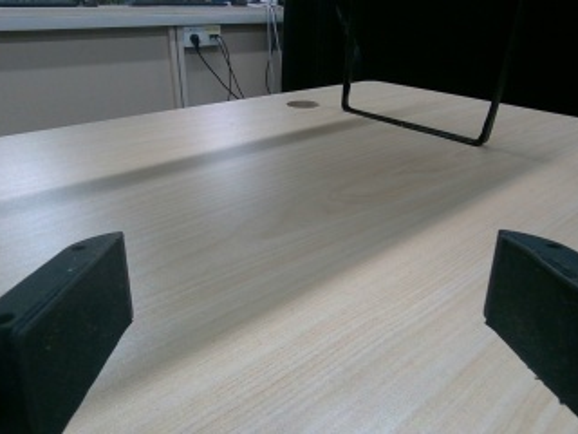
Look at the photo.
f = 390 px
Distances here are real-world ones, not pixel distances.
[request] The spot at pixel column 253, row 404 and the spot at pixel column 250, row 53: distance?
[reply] 73.5 inches
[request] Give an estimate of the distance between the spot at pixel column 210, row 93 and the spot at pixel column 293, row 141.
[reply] 57.6 inches
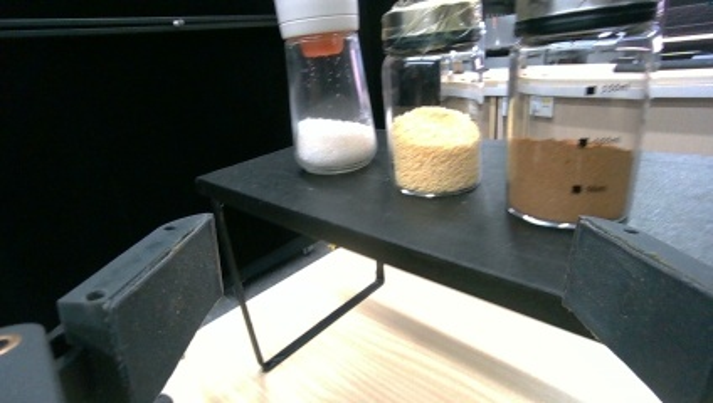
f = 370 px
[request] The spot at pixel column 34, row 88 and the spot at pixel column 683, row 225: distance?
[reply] 48.8 inches
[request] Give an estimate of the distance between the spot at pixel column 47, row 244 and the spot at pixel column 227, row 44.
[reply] 31.7 inches
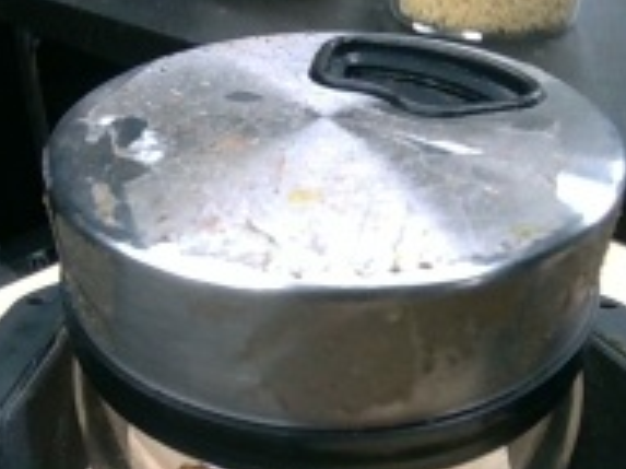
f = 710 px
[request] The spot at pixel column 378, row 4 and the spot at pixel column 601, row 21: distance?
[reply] 2.9 inches
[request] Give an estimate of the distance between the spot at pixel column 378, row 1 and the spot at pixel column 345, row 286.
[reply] 9.4 inches
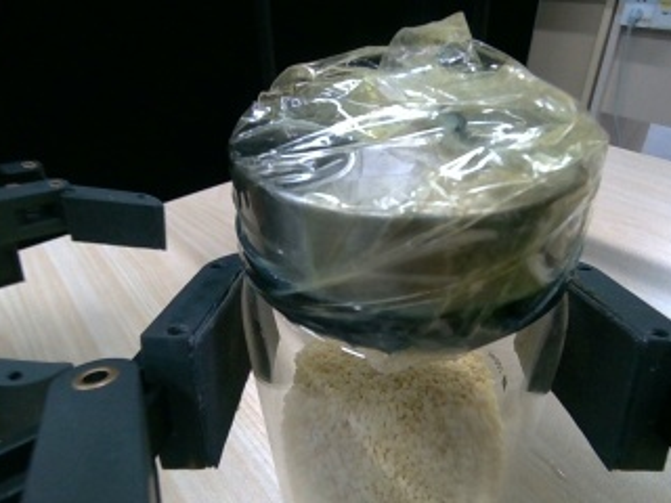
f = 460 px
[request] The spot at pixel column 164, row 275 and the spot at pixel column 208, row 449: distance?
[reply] 9.4 inches
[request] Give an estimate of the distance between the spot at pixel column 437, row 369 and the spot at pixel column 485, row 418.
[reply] 0.5 inches
